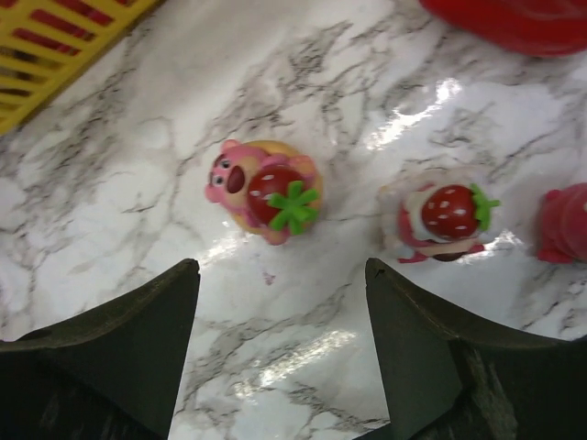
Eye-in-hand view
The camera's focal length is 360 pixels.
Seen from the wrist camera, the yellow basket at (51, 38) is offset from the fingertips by 13 cm to the left.
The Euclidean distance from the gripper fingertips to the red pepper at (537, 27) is 15 cm.
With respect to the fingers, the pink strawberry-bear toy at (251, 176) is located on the left.
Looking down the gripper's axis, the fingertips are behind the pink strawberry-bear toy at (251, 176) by 5 cm.
